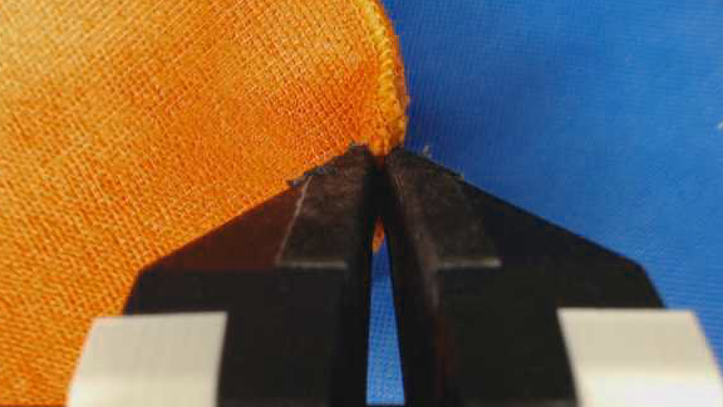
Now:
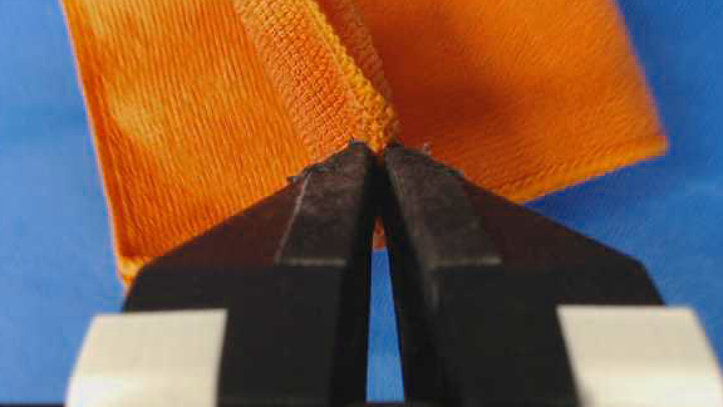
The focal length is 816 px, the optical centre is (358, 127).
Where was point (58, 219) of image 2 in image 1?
out of view
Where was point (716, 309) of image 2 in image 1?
out of view
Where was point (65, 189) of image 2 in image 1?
out of view
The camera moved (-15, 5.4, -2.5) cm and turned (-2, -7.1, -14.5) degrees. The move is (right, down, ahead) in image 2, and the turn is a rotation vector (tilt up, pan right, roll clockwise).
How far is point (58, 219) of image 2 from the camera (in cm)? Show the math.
In image 1: out of view, so can't triangulate
Depth by eye: about 24.2 cm
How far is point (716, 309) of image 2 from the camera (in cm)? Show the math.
In image 1: out of view, so can't triangulate
Depth by eye: about 22.3 cm
